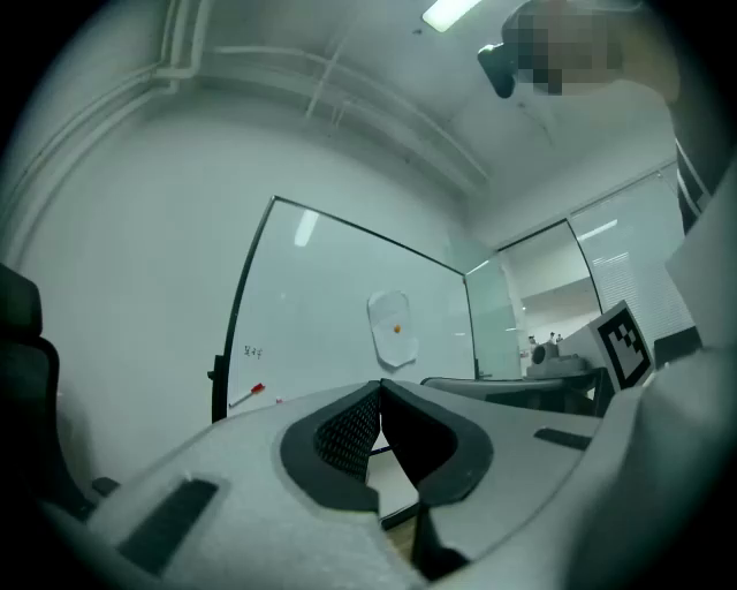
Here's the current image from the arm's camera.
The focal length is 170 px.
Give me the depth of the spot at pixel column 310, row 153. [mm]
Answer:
1141 millimeters.
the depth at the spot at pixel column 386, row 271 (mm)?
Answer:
758 millimeters.
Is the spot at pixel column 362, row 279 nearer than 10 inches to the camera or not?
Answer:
No.
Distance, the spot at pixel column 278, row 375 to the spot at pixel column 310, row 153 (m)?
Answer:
1.575 meters.
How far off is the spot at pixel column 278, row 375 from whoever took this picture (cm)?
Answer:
43.1 centimeters.
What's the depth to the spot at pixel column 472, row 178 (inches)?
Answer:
78.1 inches.
